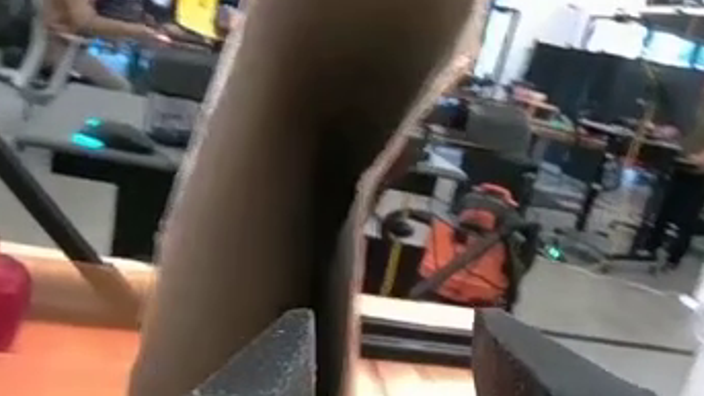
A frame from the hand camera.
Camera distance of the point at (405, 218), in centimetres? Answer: I'd estimate 182 centimetres.
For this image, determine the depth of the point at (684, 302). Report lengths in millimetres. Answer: About 4094 millimetres from the camera.
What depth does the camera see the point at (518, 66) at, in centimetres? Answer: 517 centimetres or so.
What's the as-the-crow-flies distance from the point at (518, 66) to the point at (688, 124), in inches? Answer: Roughly 54 inches in a straight line.
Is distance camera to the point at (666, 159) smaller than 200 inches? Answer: Yep
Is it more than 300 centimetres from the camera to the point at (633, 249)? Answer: Yep
